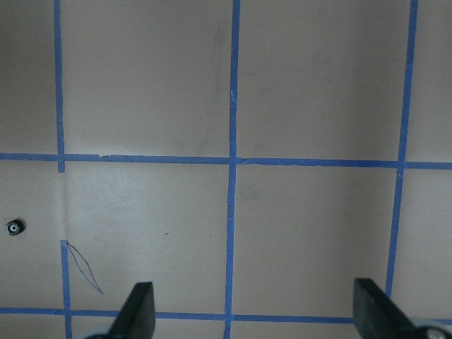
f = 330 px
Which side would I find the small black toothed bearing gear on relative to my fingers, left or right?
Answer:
Left.
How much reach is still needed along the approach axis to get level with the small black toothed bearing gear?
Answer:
About 31.0 cm.
